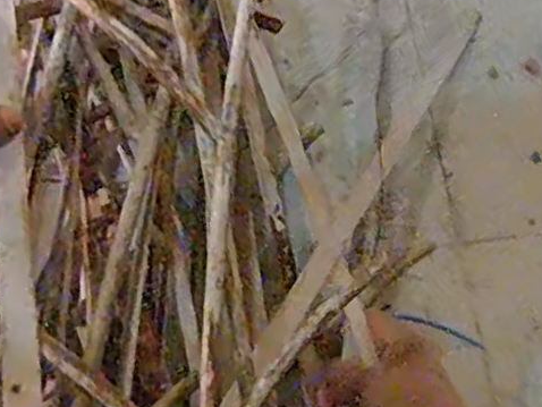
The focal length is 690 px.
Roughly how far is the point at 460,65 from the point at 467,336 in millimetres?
271

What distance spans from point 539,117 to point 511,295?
7.20 inches

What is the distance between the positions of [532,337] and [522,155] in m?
0.175

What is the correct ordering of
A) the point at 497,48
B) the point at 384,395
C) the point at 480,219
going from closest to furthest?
the point at 384,395
the point at 480,219
the point at 497,48

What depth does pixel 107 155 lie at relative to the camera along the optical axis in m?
0.472

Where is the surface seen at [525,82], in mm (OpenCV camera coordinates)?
(244, -116, 657)

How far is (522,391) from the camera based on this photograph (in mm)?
515

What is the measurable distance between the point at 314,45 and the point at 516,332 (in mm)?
325

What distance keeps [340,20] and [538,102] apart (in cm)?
20.4

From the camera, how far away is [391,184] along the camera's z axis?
2.019 feet

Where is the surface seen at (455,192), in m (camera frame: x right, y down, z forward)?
(0.166, -0.010, 0.613)

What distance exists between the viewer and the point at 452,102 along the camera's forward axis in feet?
2.137

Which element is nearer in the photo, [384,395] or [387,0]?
[384,395]

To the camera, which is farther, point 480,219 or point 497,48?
point 497,48

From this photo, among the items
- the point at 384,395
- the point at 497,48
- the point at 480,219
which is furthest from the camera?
the point at 497,48

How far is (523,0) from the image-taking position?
0.700 m

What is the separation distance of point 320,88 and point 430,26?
131 millimetres

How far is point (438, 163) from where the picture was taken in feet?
2.054

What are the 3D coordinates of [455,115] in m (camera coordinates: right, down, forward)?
(0.173, -0.082, 0.646)

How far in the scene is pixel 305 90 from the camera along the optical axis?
0.654 m

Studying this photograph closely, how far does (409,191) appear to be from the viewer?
61.4 centimetres

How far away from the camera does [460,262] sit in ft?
1.904
